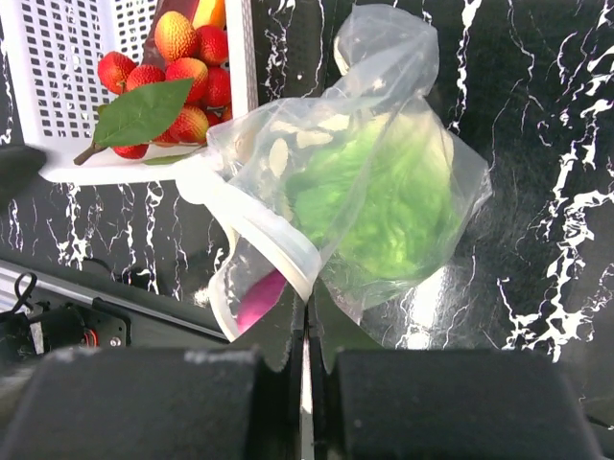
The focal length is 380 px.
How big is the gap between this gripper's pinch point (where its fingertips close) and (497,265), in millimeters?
278

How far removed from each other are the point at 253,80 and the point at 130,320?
376 mm

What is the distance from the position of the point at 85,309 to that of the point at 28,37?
1.153 ft

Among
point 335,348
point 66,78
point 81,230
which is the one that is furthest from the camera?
point 81,230

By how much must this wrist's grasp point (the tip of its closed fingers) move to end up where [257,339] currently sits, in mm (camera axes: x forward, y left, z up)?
(-66, 10, -4)

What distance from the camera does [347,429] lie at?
0.031 metres

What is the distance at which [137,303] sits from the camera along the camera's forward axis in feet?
1.714

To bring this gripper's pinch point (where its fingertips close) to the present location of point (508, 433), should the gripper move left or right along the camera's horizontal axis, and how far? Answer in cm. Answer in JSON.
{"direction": "right", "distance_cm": 1.7}

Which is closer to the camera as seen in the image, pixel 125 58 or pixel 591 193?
pixel 591 193

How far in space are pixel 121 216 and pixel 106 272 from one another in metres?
0.090

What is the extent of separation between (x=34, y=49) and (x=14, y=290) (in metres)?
0.390

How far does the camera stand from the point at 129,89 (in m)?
0.342

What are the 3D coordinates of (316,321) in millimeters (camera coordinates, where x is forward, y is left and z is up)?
(96, -1, -22)

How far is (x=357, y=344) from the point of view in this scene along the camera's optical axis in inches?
3.16

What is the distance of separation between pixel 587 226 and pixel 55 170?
1.689 ft

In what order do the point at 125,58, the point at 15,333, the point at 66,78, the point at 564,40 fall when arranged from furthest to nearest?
the point at 15,333
the point at 66,78
the point at 125,58
the point at 564,40

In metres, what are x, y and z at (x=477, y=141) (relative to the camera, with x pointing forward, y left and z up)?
(0.347, -0.155, 0.086)

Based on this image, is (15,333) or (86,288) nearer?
(15,333)

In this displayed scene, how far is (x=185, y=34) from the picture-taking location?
1.064 feet

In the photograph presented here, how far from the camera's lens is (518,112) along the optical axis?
33.3 centimetres

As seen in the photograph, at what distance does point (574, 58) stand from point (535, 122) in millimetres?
56

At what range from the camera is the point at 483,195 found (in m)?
0.352

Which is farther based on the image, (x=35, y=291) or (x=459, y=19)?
(x=35, y=291)

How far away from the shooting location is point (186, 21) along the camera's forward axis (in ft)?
1.067

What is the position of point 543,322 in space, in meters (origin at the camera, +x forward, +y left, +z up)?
(0.355, -0.222, -0.084)

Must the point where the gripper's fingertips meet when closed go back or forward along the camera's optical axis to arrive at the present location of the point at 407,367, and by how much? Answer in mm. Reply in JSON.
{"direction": "back", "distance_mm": 117}

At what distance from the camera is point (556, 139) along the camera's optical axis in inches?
12.85
